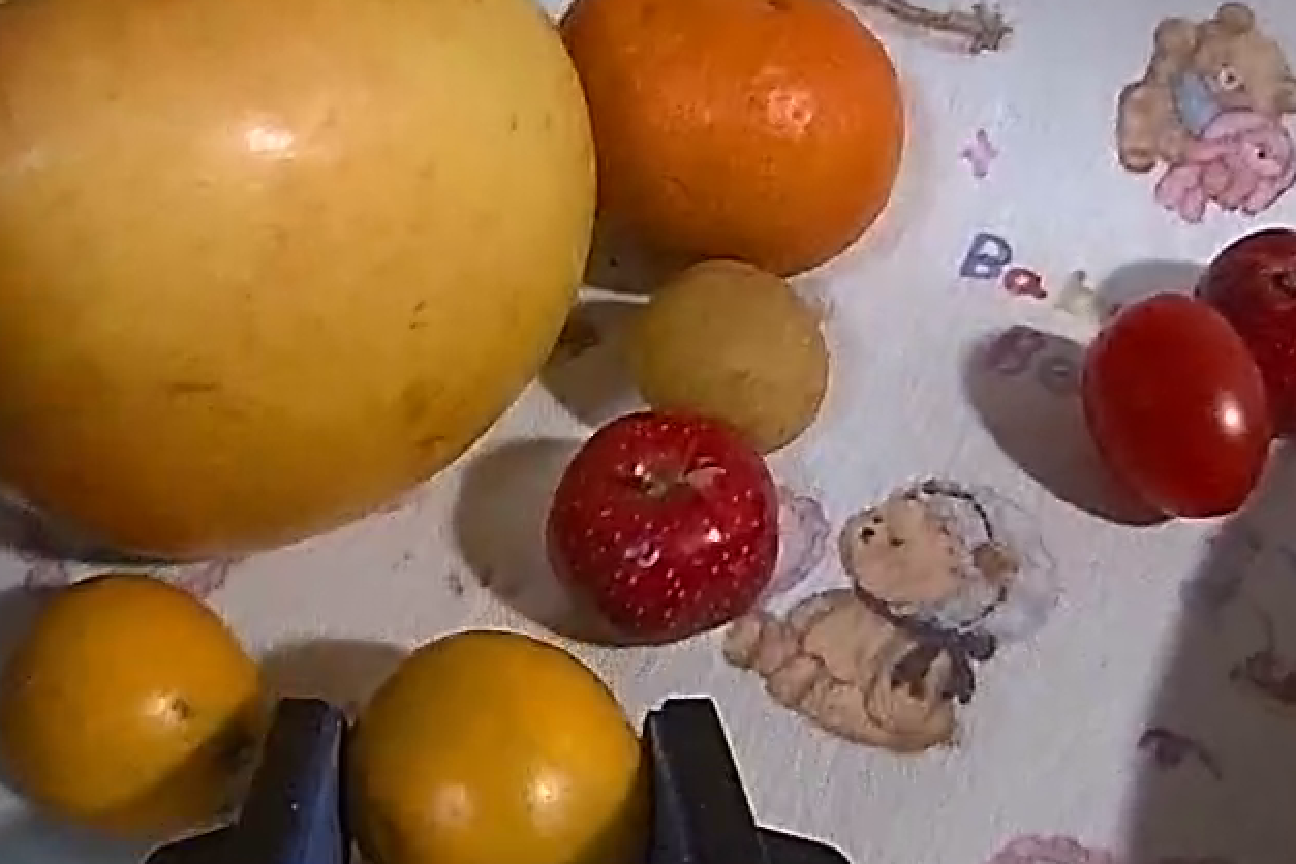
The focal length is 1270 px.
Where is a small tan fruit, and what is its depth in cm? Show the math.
Location: (728, 344)
Opposite edges: (642, 312), (826, 385)
Apparent size = sqrt((826 - 642)**2 + (385 - 312)**2) = 198 px
True size ~ 2.4 cm
Distance = focal length * true size / apparent size = 1270 * 2.4 / 198 = 15.4 cm
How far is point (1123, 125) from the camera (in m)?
0.172
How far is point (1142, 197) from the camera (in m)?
0.171
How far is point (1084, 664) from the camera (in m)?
0.131
